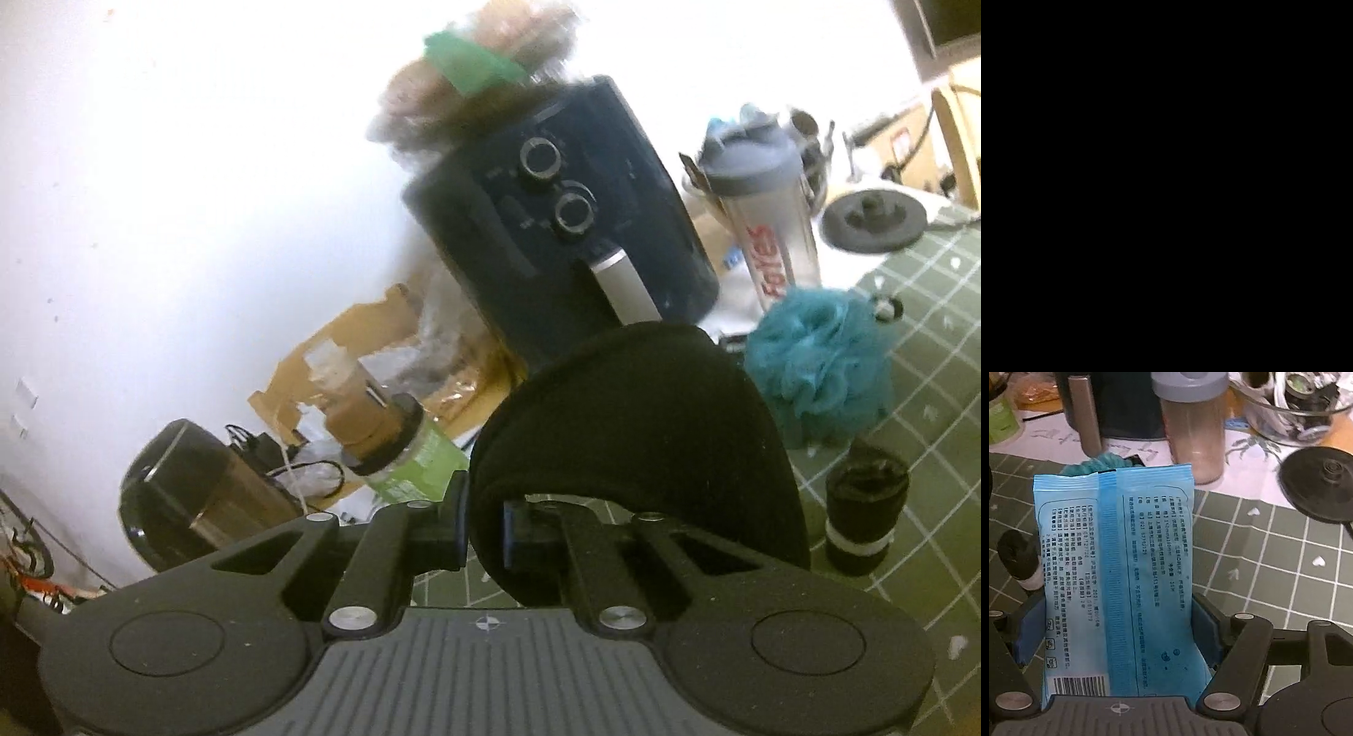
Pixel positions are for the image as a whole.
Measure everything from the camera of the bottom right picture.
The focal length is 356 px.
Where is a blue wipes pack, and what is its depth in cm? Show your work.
Location: (1119, 565)
Opposite edges: (1045, 592), (1192, 584)
Span in the image = √((1192 − 1045)² + (592 − 584)²) = 147 px
Actual span ≈ 5.6 cm
Distance from the camera = focal length × actual span ÷ span in the image = 356 × 5.6 ÷ 147 = 13.6 cm
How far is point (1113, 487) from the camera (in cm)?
14.2
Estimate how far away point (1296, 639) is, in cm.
8.7
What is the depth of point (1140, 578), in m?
0.131
